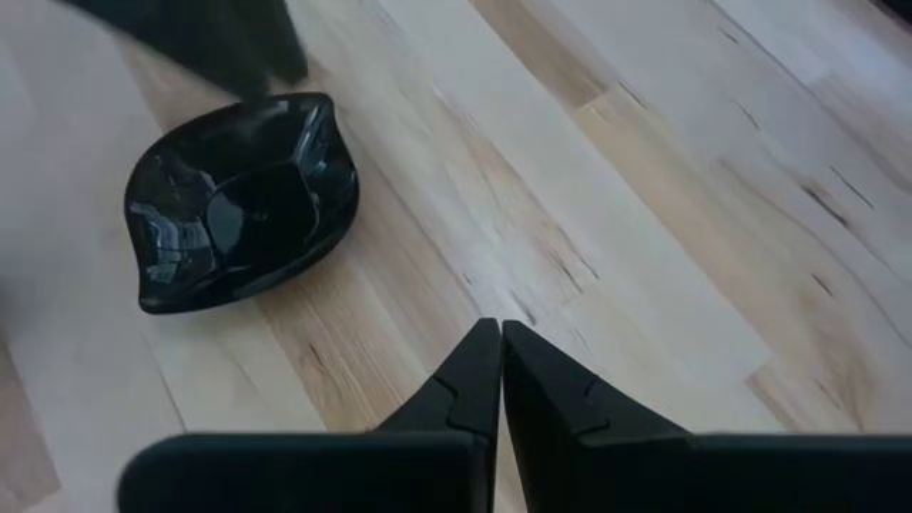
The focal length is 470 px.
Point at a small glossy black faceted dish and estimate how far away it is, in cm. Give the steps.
Position in the image: (242, 198)
Edge pixels: (129, 232), (354, 168)
Span in pixels = sqrt((354 - 129)^2 + (232 - 168)^2) = 234 px
Real span: about 8.8 cm
Distance from the camera = focal length * real span / span in pixels = 470 * 8.8 / 234 = 17.7 cm
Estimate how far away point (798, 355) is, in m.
0.204
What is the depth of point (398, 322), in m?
0.189
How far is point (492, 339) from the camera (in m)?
0.093
